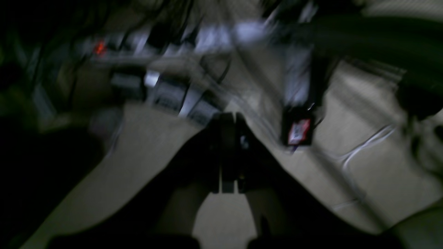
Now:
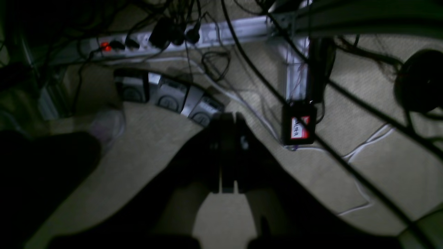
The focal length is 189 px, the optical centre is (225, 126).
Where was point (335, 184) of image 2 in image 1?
[330, 183]
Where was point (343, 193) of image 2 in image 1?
[337, 192]
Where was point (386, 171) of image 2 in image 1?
[380, 172]
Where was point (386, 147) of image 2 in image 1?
[382, 149]
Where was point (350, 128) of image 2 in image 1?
[348, 130]
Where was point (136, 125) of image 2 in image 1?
[134, 124]
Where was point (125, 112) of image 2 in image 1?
[123, 109]
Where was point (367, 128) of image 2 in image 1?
[365, 131]
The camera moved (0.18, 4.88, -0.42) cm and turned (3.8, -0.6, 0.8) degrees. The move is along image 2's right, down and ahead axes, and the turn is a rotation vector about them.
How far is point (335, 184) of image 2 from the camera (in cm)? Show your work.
Match in image 1: (330, 183)
Lens distortion: small
With the camera's turn undone = (330, 183) rotated by (-3.8, 0.6, -0.8) degrees = (336, 196)
Disparity in y = 196 - 184 = 12 px
Pixels from centre = 196 - 126 = 70 px
Depth = (focal length * move down - pixels from centre * move ahead) / disparity = (189 * 4.88 - 70 * (-0.42)) / 12 = (922.32 - (-29.4)) / 12 = 951.72 / 12 = 79.3 cm
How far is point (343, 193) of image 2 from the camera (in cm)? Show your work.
Match in image 1: (337, 192)
Lens distortion: small
With the camera's turn undone = (337, 192) rotated by (-3.8, 0.6, -0.8) degrees = (344, 205)
Disparity in y = 205 - 193 = 12 px
Pixels from centre = 205 - 126 = 79 px
Depth = (focal length * move down - pixels from centre * move ahead) / disparity = (189 * 4.88 - 79 * (-0.42)) / 12 = (922.32 - (-33.18)) / 12 = 955.5 / 12 = 79.6 cm
